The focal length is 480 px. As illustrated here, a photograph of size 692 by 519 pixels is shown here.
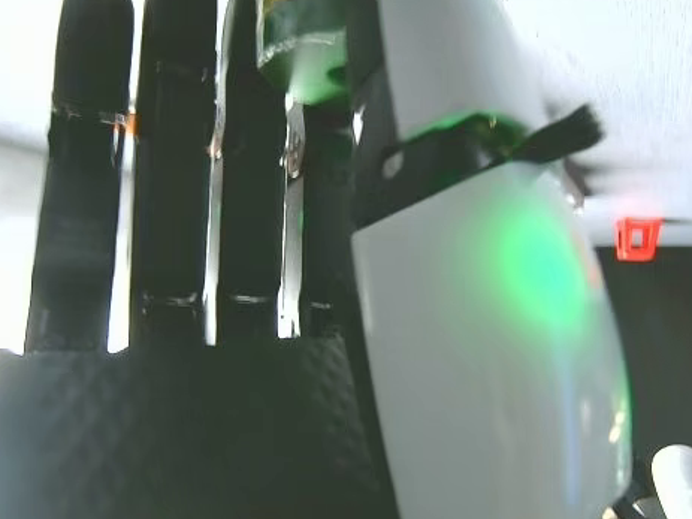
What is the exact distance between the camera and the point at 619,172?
31.0 centimetres

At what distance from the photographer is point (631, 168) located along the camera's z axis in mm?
298

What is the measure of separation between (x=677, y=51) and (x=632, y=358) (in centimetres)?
81.7

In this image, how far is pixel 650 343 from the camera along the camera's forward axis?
823mm

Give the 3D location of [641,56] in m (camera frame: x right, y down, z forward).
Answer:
(0.103, -0.071, 0.166)

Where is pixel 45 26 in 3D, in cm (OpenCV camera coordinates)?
(-11.1, -8.6, 17.9)

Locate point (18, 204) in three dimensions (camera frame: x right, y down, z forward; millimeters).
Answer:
(-231, -39, 333)

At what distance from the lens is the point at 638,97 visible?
7.85 inches

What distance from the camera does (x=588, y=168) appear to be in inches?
11.99

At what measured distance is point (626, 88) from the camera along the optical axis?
0.192 meters

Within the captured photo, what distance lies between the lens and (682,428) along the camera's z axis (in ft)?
2.658

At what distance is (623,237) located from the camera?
0.479 m

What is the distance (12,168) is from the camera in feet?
1.085
